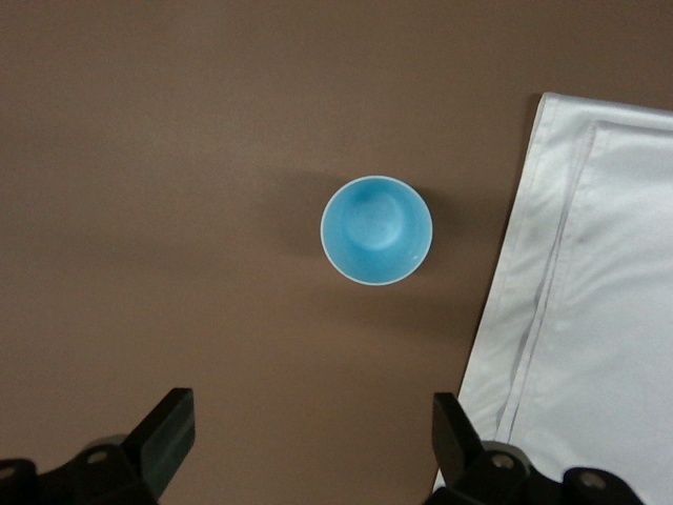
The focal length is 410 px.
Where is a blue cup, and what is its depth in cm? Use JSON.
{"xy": [376, 221], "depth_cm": 36.3}
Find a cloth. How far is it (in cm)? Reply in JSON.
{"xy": [569, 374], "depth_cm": 37.5}
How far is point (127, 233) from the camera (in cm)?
38.2
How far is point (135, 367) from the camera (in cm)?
40.5
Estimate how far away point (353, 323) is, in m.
0.383
